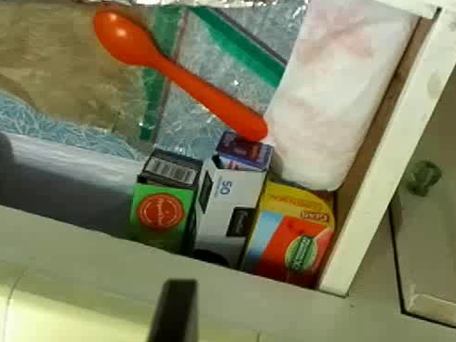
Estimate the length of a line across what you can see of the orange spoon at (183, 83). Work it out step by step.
True span: about 15.7 cm
Edge pixels: (94, 15), (261, 142)
Span in the image = sqrt((261 - 94)^2 + (142 - 15)^2) = 210 px
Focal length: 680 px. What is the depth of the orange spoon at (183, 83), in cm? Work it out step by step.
Distance from the camera = focal length * true span / span in the image = 680 * 15.7 / 210 = 50.8 cm
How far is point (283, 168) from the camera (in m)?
0.55
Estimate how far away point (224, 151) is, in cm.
52.5
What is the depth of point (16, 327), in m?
0.42
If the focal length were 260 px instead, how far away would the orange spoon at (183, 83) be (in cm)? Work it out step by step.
Distance from the camera = focal length * true span / span in the image = 260 * 15.7 / 210 = 19.4 cm
